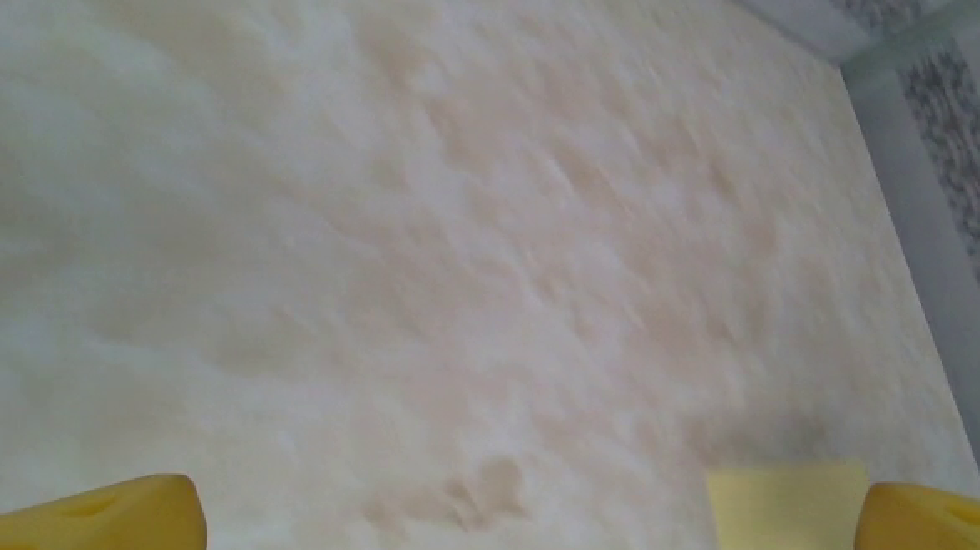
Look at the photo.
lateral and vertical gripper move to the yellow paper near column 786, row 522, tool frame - right 160 mm, down 245 mm
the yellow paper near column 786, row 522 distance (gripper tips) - 372 mm
